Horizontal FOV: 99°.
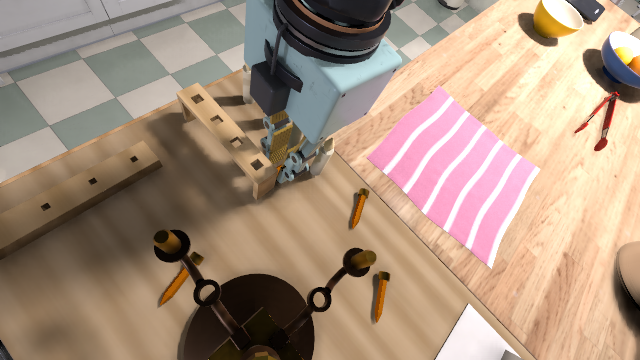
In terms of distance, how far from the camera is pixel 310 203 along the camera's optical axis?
0.45m

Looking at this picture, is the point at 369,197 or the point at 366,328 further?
the point at 369,197

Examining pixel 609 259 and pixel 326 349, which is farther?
pixel 609 259

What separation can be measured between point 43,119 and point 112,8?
25.21 inches

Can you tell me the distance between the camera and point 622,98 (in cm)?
85.3

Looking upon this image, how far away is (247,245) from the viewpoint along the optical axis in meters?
0.40

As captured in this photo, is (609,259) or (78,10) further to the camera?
(78,10)

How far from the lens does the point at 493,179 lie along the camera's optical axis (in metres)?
0.58

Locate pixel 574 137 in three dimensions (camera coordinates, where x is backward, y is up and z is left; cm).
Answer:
(-71.4, 11.1, -66.3)

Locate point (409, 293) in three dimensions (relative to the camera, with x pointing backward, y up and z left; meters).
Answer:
(-0.430, -0.178, -0.140)

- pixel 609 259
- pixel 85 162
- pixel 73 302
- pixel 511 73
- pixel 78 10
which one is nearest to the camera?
pixel 73 302

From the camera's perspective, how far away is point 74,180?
35.8 cm

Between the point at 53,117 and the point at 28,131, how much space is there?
0.365 feet

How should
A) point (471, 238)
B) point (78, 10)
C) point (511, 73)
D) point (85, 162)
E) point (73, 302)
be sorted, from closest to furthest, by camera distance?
point (73, 302) < point (85, 162) < point (471, 238) < point (511, 73) < point (78, 10)

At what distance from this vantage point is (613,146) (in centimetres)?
74.0

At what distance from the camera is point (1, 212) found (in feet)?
1.13

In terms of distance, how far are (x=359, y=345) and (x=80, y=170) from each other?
46.2 cm

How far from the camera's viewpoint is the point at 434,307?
0.43 meters

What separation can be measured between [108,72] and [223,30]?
70.9cm

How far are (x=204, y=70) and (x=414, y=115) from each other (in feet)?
4.70

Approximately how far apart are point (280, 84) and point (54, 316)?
1.227 ft

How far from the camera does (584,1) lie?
103.3 cm

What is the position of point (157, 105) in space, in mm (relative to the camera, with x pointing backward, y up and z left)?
(-1451, 394, 860)
